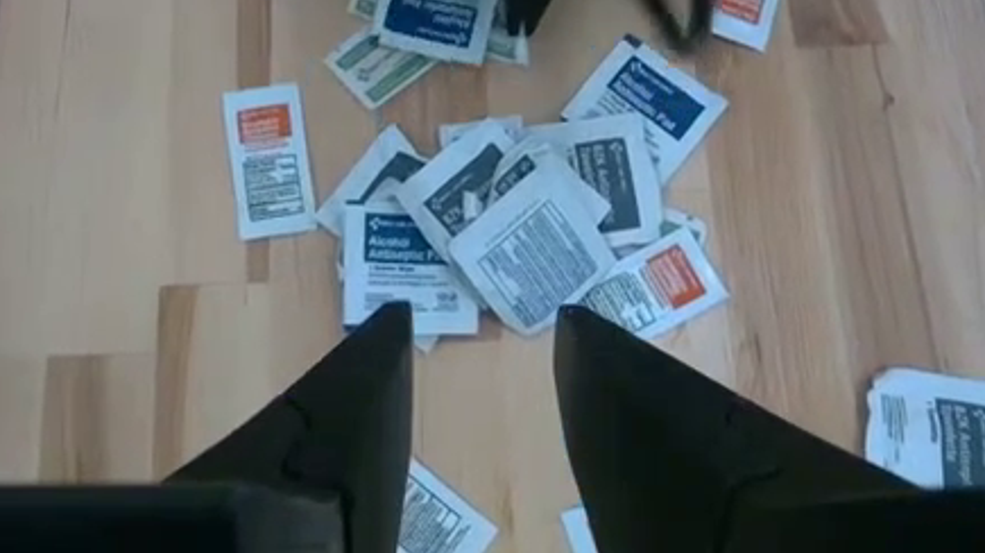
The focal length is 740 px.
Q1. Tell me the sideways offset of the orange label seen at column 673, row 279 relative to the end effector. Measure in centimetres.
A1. Probably 8.8 cm to the right.

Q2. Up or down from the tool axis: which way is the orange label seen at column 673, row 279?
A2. Shift down.

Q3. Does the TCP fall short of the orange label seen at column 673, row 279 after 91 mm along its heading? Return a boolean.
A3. true

